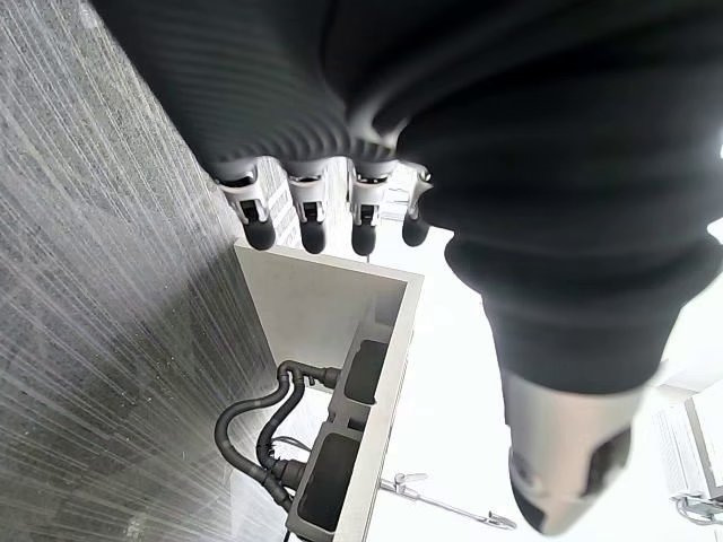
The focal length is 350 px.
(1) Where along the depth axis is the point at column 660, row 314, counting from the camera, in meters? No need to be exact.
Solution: Looks like 0.07 meters.
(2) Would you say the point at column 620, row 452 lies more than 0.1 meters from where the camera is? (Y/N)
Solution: N
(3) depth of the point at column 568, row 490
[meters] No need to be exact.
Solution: Close to 0.08 meters.
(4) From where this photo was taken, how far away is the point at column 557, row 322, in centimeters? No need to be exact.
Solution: That's 7 centimeters.
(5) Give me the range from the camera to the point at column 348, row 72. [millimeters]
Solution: It's about 65 millimeters away.
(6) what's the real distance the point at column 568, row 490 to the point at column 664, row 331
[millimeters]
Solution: I'd say 40 millimeters.
